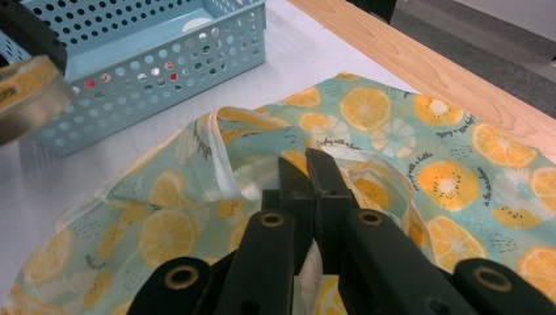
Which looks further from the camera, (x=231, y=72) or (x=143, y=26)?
(x=143, y=26)

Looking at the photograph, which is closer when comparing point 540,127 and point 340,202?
point 340,202

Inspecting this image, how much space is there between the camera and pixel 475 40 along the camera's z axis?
1361 mm

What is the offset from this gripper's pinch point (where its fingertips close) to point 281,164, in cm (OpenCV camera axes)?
(-0.7, -0.4, 0.0)

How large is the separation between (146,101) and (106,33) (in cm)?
19.1

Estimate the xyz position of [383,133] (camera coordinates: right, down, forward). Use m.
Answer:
(0.106, -0.024, 0.285)

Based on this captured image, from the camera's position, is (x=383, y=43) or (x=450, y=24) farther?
(x=450, y=24)

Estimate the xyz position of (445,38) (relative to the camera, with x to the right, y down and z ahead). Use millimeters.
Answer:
(824, -582, 1390)

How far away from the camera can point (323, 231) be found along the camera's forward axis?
8.0cm

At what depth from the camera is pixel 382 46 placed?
0.41 m

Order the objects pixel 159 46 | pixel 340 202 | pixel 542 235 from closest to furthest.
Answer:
1. pixel 340 202
2. pixel 542 235
3. pixel 159 46

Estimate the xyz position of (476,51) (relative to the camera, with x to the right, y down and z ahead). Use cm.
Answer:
(92.8, -49.1, 131.6)

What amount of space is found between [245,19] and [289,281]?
312mm

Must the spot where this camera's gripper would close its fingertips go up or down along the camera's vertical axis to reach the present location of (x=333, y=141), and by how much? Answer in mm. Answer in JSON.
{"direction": "up", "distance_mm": 22}

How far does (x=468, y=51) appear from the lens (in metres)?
1.32

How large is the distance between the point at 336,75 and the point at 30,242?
1.134 ft

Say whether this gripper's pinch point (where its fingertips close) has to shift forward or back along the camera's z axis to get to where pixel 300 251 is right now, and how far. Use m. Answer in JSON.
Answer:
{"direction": "back", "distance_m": 0.030}

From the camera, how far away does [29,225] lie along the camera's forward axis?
0.877 feet

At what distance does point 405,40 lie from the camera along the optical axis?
0.41 m

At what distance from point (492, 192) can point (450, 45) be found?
1.42 m

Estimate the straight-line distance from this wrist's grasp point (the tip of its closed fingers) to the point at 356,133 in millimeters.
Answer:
192

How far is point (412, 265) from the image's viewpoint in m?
0.06

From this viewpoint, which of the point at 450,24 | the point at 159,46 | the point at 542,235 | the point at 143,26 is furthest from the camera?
the point at 450,24

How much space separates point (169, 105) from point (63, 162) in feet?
0.42

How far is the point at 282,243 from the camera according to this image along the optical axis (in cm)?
6.4

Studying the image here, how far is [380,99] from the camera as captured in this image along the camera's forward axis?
293mm

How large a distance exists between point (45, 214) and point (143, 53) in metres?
0.18
